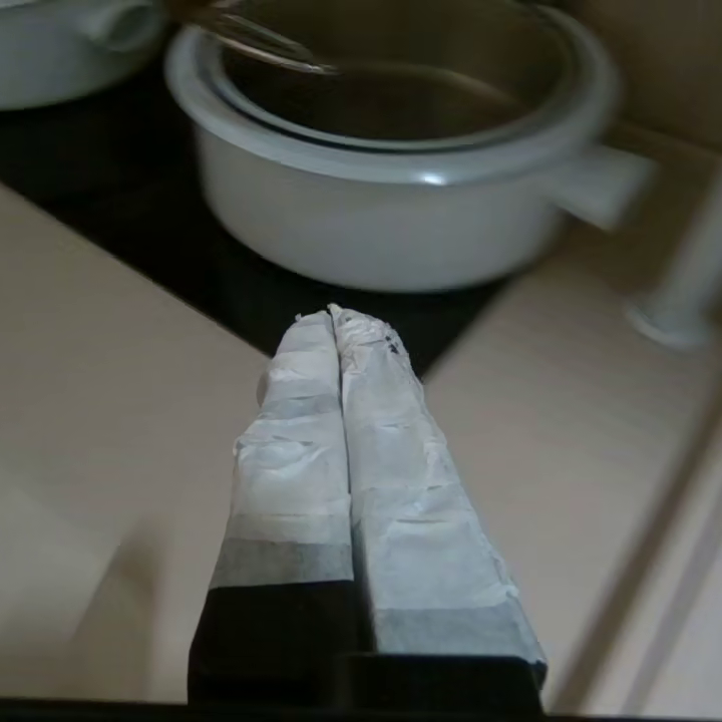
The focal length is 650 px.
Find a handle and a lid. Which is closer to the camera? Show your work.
Handle: at (595, 184), depth: about 42.8 cm
Lid: at (456, 66), depth: about 61.6 cm
Depths: 42.8 < 61.6
Closer: handle
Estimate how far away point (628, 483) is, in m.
0.355
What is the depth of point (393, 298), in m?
0.468
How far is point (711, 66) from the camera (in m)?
0.547
